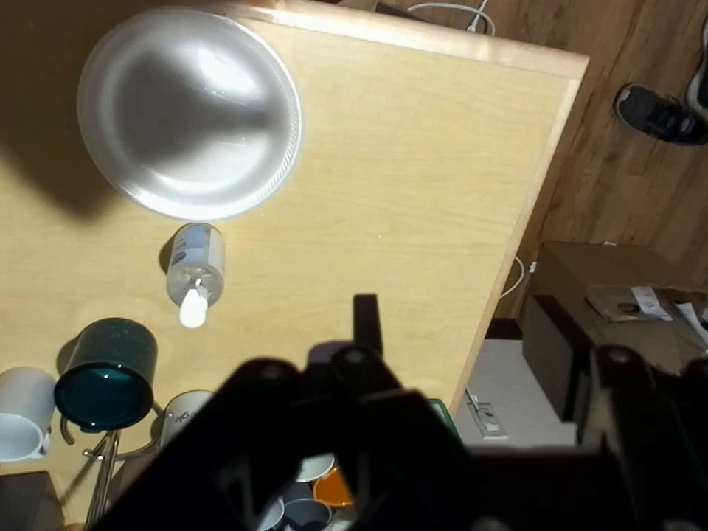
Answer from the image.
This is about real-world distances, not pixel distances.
Give an estimate of the distance between the spot at pixel x=11, y=103 and the spot at pixel x=119, y=50. Round it.
=> Going straight from the spot at pixel x=11, y=103 to the spot at pixel x=119, y=50 covers 12 cm.
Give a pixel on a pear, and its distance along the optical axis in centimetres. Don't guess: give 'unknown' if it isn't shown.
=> unknown
Tell me how far into the scene the bottle sits, measured from the camera. Round it. Don't guess: give 'unknown' if it isn't shown.
=> The bottle lies at roughly 56 cm from the camera.
How much farther into the scene does the spot at pixel x=491, y=332 lie than the spot at pixel x=128, y=106? Round it.
=> The distance from the camera to the spot at pixel x=491, y=332 exceeds that to the spot at pixel x=128, y=106 by 132 cm.
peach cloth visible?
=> No.
